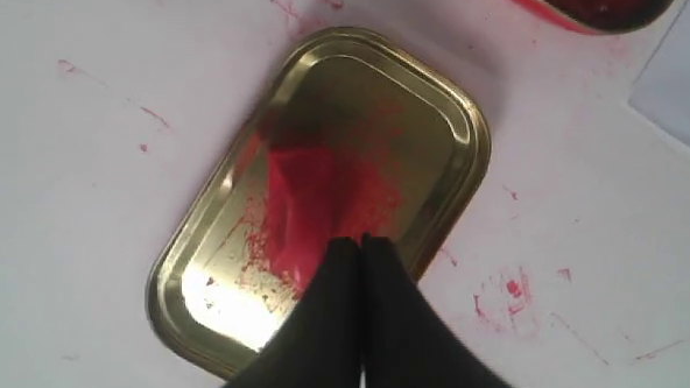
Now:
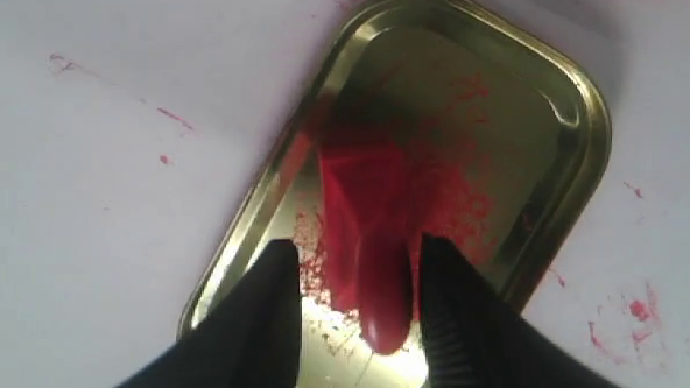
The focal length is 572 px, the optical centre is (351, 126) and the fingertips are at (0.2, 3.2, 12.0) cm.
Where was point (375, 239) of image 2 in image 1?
[309, 219]
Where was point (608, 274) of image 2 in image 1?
[490, 258]
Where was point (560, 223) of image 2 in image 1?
[451, 214]
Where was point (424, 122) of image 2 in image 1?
[351, 131]
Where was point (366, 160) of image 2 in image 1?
[305, 157]
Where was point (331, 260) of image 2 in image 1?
[272, 235]
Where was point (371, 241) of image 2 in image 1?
[305, 221]
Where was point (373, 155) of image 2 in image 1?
[308, 152]
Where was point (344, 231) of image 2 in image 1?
[284, 212]
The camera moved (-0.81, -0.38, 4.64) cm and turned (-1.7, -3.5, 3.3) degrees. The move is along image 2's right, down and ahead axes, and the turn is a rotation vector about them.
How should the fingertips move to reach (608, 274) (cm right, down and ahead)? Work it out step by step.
In image 1: (490, 258)
Lens distortion: small
Without the rotation = (490, 258) rotated by (1.7, 3.5, -3.3) degrees = (534, 233)
Parallax in x = 534 - 608 = -74 px
Pixels from centre = 534 - 351 = 183 px
Depth = (focal length * move right - pixels from centre * move ahead) / parallax = (572 * (-0.81) - 183 * 4.64) / (-74) = (-463.32 - 849.12) / (-74) = -1312.44 / (-74) = 17.7 cm
Right of the camera = (x - centre x) * depth / focal length = (608 - 351) * 17.7 / 572 = 8.0 cm
Down from the camera = (y - centre y) * depth / focal length = (274 - 126) * 17.7 / 572 = 4.6 cm
Offset = (right, down, depth) - fingertips = (8.0, 4.6, 17.7) - (0.2, 3.2, 12.0) = (7.8, 1.4, 5.7) cm
Between the fingers? no
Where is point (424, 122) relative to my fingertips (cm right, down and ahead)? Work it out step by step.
In image 1: (351, 131)
Lens distortion: small
Without the rotation = (351, 131) rotated by (1.7, 3.5, -3.3) degrees = (386, 113)
Parallax in x = 386 - 424 = -38 px
Pixels from centre = 386 - 351 = 35 px
Depth = (focal length * move right - pixels from centre * move ahead) / parallax = (572 * (-0.81) - 35 * 4.64) / (-38) = (-463.32 - 162.4) / (-38) = -625.72 / (-38) = 16.5 cm
Right of the camera = (x - centre x) * depth / focal length = (424 - 351) * 16.5 / 572 = 2.1 cm
Down from the camera = (y - centre y) * depth / focal length = (122 - 126) * 16.5 / 572 = -0.1 cm
Offset = (right, down, depth) - fingertips = (2.1, -0.1, 16.5) - (0.2, 3.2, 12.0) = (1.9, -3.3, 4.5) cm
Between the fingers? no
